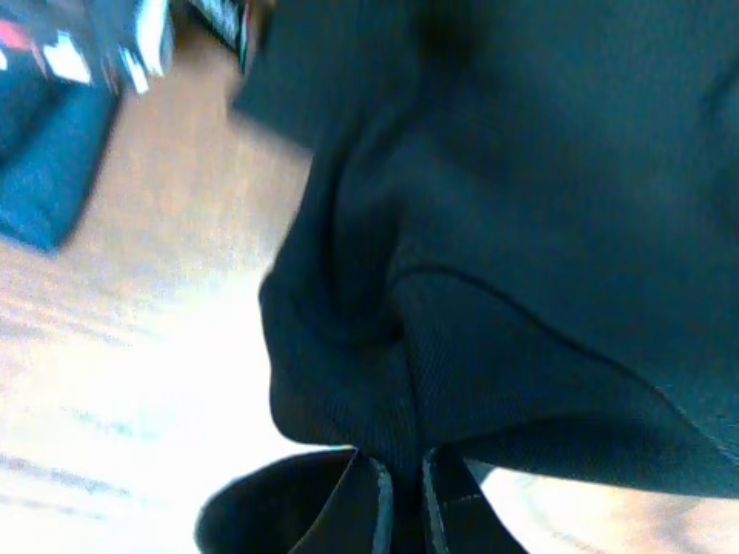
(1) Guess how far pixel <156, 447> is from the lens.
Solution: The scene depth at pixel <156, 447> is 274 millimetres.
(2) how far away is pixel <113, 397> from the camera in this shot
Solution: From the viewpoint of this photo, pixel <113, 397> is 273 millimetres away.
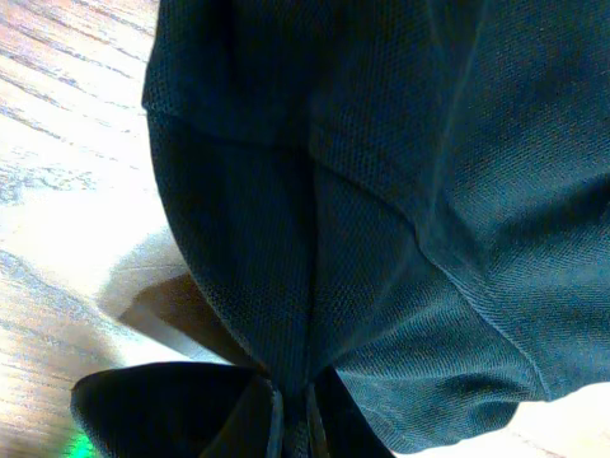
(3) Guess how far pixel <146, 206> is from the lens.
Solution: The scene depth at pixel <146, 206> is 132 millimetres.
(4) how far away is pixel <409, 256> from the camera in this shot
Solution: From the viewpoint of this photo, pixel <409, 256> is 131 millimetres away.
